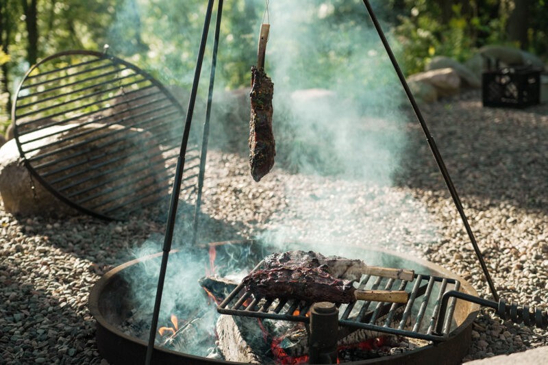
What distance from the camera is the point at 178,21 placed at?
14.2 meters

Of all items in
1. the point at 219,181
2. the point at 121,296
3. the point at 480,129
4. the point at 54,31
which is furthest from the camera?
the point at 54,31

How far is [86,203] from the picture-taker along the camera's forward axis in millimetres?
5730

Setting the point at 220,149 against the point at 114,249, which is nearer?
the point at 114,249

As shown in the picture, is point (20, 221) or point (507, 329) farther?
point (20, 221)

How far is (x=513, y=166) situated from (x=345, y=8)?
476 inches

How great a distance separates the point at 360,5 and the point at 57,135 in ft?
44.4

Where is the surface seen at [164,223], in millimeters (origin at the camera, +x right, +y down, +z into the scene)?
(-1233, 461, 5691)

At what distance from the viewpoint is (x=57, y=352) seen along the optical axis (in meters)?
3.26

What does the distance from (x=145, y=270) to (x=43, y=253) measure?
1543 mm

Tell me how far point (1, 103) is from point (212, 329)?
7.98 meters

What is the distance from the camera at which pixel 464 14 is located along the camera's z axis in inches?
666

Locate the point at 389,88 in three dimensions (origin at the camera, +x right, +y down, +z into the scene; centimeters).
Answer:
(251, -204, 1103)

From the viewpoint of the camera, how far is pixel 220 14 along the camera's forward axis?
3.40m

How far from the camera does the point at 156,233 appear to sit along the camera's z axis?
535 centimetres

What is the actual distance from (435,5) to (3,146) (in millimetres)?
16539

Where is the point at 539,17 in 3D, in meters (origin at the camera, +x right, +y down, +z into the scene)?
(9.05, -5.63, 17.30)

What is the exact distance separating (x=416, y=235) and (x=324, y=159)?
2.82 meters

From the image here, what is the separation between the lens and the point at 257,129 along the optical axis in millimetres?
3145

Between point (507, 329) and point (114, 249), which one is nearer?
point (507, 329)

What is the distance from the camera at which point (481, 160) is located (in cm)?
754

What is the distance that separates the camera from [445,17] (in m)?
16.9

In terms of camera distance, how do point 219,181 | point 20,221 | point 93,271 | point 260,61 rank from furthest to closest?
point 219,181 > point 20,221 > point 93,271 > point 260,61
